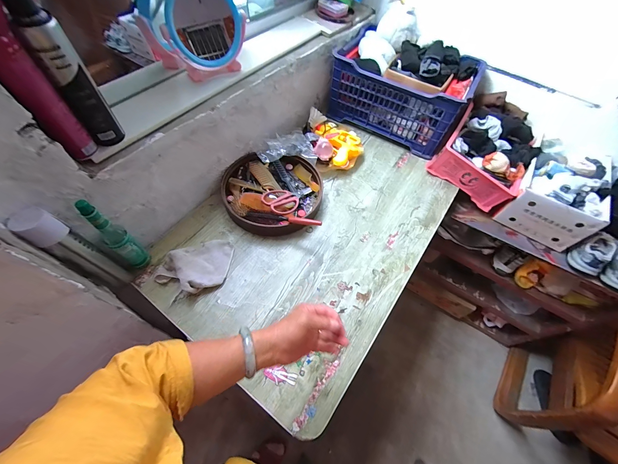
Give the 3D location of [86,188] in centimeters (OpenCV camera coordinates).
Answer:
(-41.2, -8.1, 48.8)

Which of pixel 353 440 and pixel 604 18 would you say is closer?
pixel 604 18

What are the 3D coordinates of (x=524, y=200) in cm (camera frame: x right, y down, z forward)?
(65.3, -9.5, 79.7)

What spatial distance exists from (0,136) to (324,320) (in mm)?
489

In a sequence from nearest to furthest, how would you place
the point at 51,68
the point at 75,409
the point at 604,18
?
the point at 75,409 → the point at 51,68 → the point at 604,18

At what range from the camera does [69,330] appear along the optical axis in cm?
45.3

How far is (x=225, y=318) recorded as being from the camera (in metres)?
0.61

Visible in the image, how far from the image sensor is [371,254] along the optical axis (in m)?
0.74

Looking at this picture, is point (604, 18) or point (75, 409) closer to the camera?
point (75, 409)

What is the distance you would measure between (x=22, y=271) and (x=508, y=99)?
4.253 ft

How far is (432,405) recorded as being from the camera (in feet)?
3.90

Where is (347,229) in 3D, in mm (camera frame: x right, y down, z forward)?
(112, -7, 775)

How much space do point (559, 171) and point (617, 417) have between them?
74.1cm

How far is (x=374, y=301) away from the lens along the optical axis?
2.185 ft

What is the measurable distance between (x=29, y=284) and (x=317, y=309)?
1.334 feet

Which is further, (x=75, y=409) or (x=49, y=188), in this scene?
(x=49, y=188)

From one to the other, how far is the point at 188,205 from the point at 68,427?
58.7 cm

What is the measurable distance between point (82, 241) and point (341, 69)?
33.19 inches

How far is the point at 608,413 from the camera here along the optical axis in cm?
77.7

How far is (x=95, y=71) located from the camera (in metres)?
1.34

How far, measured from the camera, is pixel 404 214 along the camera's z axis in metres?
0.82

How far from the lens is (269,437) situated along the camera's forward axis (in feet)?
3.46

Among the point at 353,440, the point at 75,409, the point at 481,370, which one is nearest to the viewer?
the point at 75,409
